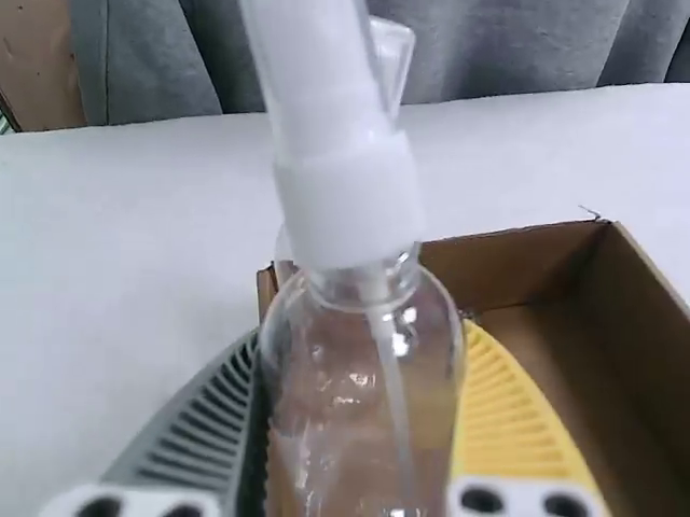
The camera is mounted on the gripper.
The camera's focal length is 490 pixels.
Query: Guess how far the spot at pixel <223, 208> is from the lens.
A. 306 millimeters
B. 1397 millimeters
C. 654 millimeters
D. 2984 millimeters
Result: A.
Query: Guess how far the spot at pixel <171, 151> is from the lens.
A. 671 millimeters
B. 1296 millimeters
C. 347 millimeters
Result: C.
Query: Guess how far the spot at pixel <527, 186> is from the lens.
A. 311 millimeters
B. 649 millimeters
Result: A.
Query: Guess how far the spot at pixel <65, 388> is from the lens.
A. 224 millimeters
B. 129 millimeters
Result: A.
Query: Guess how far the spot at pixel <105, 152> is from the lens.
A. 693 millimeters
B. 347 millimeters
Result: B.
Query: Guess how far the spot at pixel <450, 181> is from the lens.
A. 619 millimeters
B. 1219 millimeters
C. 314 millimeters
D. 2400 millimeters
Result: C.
